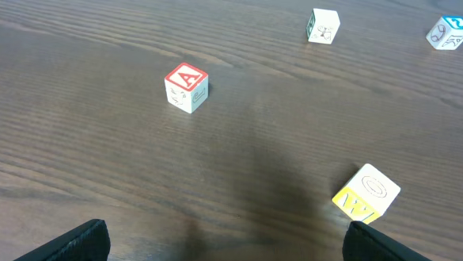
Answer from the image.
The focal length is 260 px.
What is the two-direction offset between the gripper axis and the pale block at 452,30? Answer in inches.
right 11.2 in / up 2.3 in
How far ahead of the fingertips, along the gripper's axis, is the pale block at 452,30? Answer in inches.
about 11.0 in
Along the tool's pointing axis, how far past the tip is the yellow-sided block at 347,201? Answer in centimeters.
about 8.5 cm
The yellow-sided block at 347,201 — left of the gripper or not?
no
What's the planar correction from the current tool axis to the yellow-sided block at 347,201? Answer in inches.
right 3.7 in / down 2.1 in
